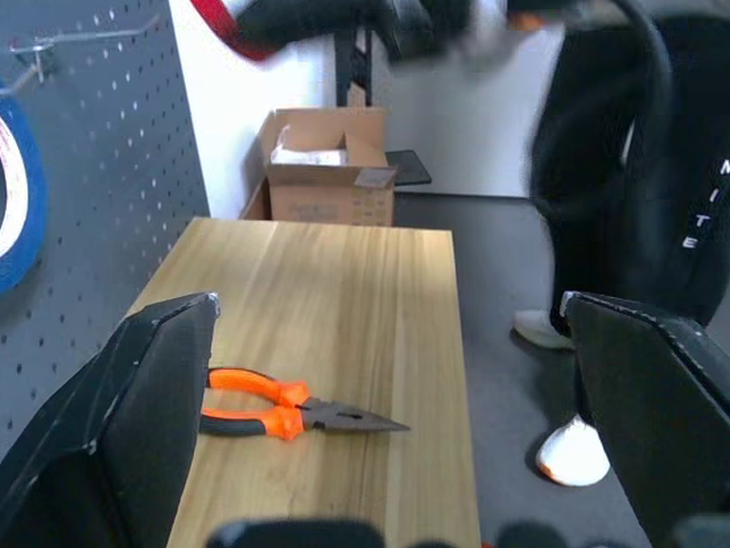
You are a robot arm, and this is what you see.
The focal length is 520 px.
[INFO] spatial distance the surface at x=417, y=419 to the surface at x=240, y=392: 5.1 inches
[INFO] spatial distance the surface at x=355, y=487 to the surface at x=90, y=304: 9.3 inches
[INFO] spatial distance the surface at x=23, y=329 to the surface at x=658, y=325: 13.8 inches
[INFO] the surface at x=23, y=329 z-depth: 12.4 inches
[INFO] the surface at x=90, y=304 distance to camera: 15.2 inches
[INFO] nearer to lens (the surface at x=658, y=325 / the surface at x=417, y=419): The surface at x=658, y=325
